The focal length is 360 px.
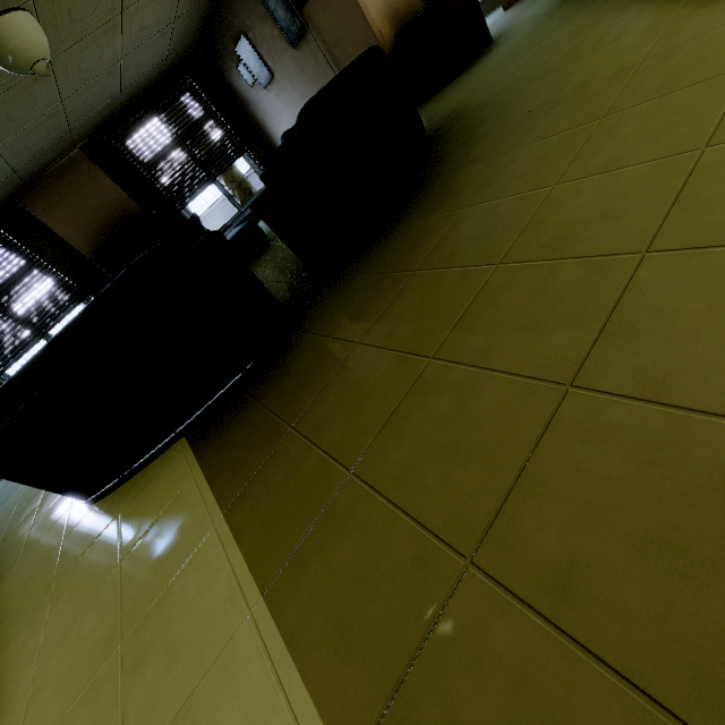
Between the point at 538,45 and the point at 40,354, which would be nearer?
the point at 40,354

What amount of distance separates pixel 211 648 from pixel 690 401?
4.64 feet

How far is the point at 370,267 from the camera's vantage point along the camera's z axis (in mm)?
2279

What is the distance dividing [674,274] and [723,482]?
579mm

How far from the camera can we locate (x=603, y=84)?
1.96 meters

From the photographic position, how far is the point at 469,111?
327 centimetres

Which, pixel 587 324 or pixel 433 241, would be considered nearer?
pixel 587 324

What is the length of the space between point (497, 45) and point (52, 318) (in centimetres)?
799

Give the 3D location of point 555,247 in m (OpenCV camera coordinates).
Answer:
(0.71, -0.42, 1.32)

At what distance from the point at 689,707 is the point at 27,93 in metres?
6.45

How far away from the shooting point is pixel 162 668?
3.79 feet

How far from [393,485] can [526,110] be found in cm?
264

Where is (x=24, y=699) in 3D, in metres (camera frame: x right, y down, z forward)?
(-1.41, 1.41, 1.52)

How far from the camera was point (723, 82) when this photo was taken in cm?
135

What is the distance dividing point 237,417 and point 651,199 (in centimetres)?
205

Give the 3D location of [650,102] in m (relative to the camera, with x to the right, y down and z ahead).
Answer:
(1.24, -1.12, 1.56)

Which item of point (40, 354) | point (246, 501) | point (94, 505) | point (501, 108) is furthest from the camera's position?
point (501, 108)

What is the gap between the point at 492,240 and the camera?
162 centimetres

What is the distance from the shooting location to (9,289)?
237 inches

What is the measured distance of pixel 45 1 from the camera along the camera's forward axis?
3.18 metres

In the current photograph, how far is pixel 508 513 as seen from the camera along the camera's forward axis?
0.82 meters

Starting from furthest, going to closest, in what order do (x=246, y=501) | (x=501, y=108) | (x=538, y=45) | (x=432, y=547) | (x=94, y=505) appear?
(x=538, y=45)
(x=501, y=108)
(x=94, y=505)
(x=246, y=501)
(x=432, y=547)
